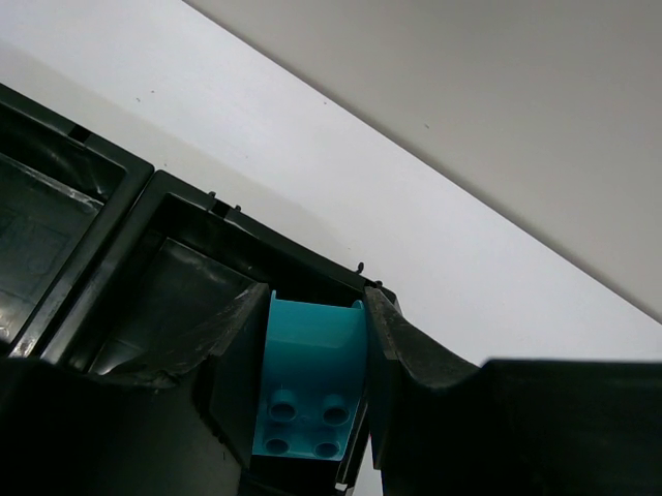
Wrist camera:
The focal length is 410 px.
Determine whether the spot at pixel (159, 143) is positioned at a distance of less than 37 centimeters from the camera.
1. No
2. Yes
2

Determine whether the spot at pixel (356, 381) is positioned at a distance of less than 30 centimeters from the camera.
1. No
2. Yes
2

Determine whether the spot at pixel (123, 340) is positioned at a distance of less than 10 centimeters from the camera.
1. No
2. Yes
1

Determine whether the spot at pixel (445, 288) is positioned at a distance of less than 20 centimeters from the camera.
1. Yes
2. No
2

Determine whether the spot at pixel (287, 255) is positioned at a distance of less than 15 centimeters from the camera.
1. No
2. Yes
1

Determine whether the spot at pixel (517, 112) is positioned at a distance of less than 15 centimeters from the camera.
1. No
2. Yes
1

